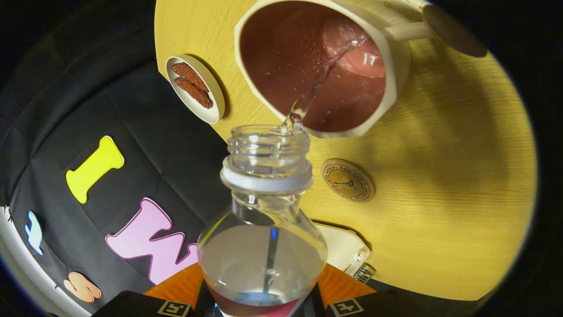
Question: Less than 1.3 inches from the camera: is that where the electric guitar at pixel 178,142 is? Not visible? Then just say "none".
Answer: none

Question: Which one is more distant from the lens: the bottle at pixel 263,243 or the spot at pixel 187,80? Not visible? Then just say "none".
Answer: the spot at pixel 187,80

